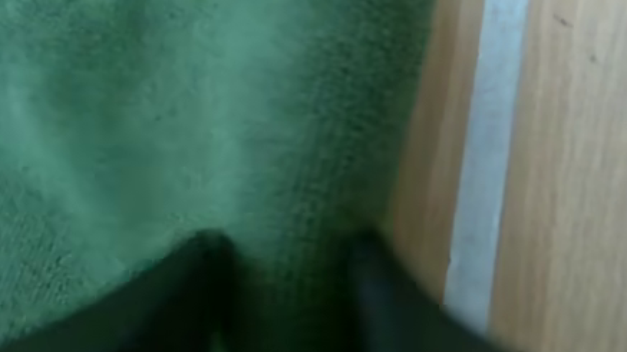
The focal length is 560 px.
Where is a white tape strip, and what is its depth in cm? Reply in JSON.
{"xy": [477, 227], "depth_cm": 14.8}
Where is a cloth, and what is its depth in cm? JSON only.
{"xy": [135, 89], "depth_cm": 14.6}
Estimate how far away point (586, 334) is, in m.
0.13
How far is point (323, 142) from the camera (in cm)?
11.4
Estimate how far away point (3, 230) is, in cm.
15.0
